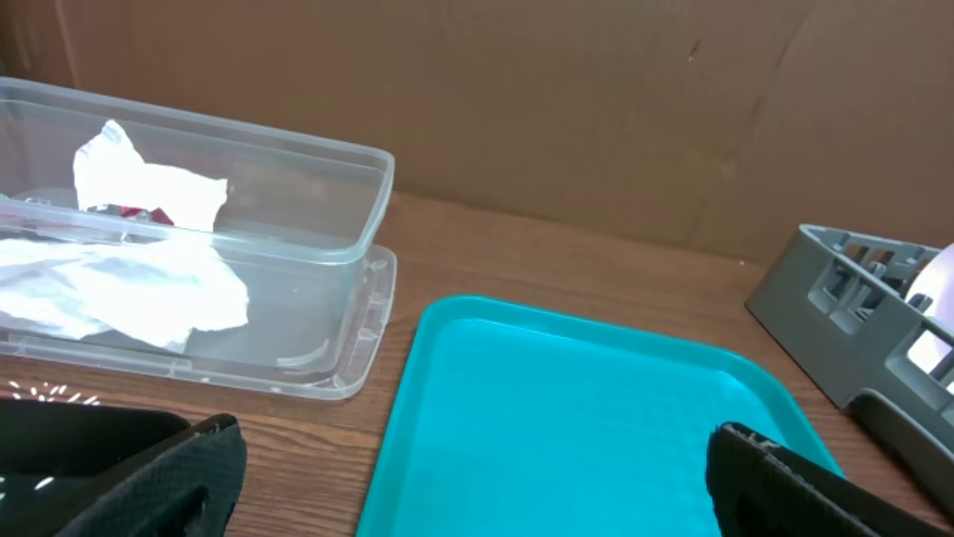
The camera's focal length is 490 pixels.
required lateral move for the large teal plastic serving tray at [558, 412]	right
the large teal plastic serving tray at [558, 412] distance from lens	337 millimeters
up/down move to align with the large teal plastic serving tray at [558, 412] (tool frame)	166 millimeters down
